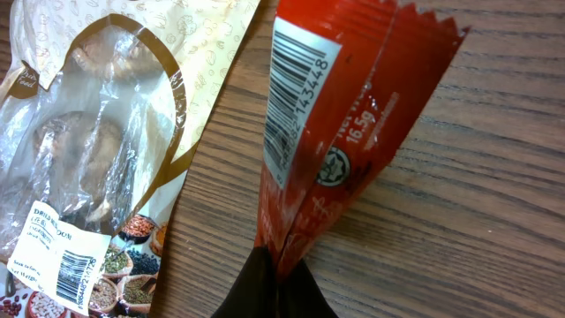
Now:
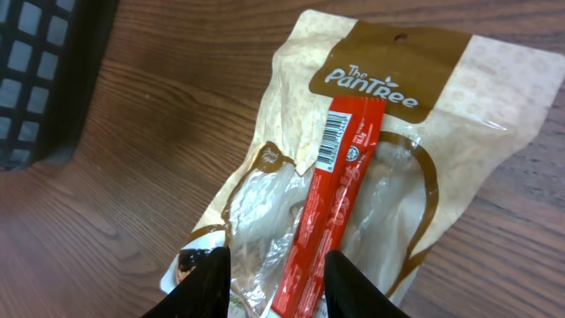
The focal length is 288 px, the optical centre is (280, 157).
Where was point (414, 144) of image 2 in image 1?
[137, 25]
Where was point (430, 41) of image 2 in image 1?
out of view
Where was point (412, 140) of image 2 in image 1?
[134, 21]
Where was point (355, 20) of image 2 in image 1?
out of view
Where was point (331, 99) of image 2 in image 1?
out of view
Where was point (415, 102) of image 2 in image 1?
out of view
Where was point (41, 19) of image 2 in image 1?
out of view
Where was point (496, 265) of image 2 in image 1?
[252, 151]
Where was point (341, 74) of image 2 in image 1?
out of view
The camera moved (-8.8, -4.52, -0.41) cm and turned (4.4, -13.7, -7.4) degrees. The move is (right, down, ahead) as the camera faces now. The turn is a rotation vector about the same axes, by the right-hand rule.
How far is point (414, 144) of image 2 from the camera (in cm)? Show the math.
In image 1: (137, 25)
Lens distortion: small
Without the rotation = (137, 25) rotated by (-4.4, 13.7, 7.4) degrees = (232, 48)
Disparity in x = 232 - 414 = -182 px
Pixels from centre = 232 - 280 = -48 px
Depth = (focal length · move right - pixels from centre · move ahead) / disparity = (288 · (-8.8) - (-48) · (-0.41)) / (-182) = (-2534.4 - 19.68) / (-182) = -2554.08 / (-182) = 14.0 cm
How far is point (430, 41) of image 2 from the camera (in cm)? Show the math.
In image 1: out of view, so can't triangulate
Depth ≈ 15.9 cm
